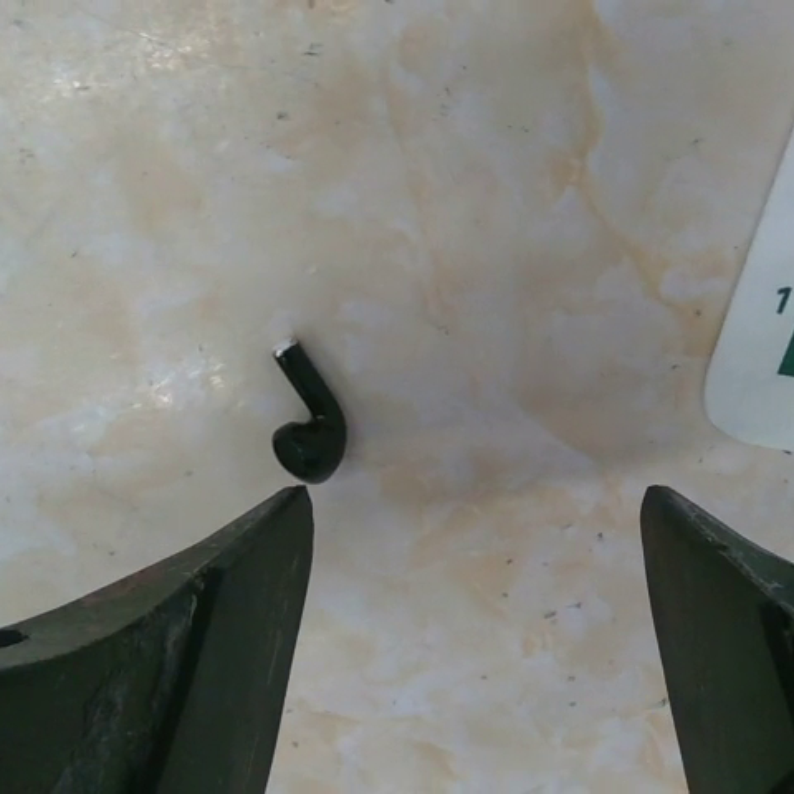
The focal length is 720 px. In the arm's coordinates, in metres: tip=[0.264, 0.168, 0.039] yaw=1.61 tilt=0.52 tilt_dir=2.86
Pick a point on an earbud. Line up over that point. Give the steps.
Earbud: at (308, 442)
Spot straight below the gripper: (460, 447)
Offset right in the image ~ -0.035 m
Offset up in the image ~ 0.005 m
Image right, in the arm's axes = (cos(yaw), sin(yaw)) = (cos(1.61), sin(1.61)) = (-0.039, 0.999)
Image up, in the arm's axes = (-sin(yaw), cos(yaw)) = (-0.999, -0.039)
Move = offset right * image right + offset up * image up = -0.035 * (-0.039, 0.999) + 0.005 * (-0.999, -0.039) = (-0.004, -0.035) m
New position = tip + move = (0.264, 0.168) + (-0.004, -0.035) = (0.260, 0.133) m
Length of the move = sqrt((-0.004)**2 + (-0.035)**2) = 0.035 m
Lined up before moving (within 0.02 m)? 0.035 >= 0.02, so no
